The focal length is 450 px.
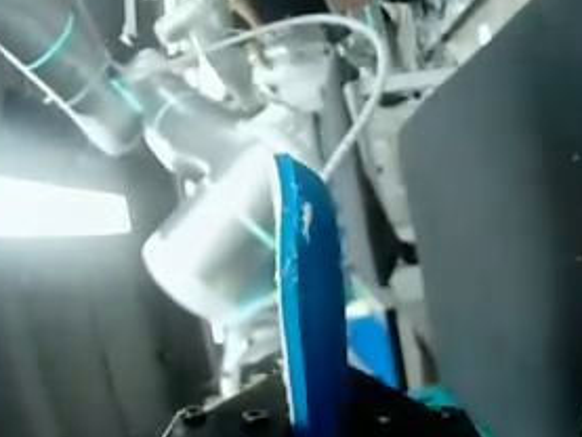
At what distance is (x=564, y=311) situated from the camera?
0.259 metres

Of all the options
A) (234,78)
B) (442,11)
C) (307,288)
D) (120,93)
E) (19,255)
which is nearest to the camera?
(307,288)

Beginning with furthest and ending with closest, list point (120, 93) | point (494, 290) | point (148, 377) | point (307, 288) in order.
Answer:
point (148, 377)
point (120, 93)
point (494, 290)
point (307, 288)

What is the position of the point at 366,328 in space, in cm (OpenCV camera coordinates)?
(25.0, 37.0, 144.2)

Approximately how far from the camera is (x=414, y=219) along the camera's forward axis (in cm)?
65.4

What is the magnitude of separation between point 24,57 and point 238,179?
0.335m

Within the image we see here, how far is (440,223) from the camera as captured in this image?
52.5 cm

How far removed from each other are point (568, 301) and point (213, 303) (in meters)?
0.281

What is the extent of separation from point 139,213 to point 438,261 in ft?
17.396

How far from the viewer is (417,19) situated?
7.250ft

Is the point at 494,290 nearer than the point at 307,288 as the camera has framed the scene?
No

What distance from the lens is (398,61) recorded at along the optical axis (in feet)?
9.819

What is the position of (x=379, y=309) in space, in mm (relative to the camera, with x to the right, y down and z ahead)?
(286, 299, 1411)

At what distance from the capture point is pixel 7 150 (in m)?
2.791

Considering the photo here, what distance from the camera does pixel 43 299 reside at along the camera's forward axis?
3236mm

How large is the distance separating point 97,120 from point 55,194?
2185 millimetres

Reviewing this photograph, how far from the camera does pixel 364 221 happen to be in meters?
1.288

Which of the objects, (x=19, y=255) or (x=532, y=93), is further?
(x=19, y=255)

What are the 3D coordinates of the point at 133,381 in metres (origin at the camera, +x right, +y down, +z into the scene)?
(-1.755, 1.786, 4.464)

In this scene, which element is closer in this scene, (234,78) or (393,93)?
(393,93)

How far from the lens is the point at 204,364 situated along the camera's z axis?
571.4 centimetres

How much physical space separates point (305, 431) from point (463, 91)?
1.203ft

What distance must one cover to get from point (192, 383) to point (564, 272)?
6112mm
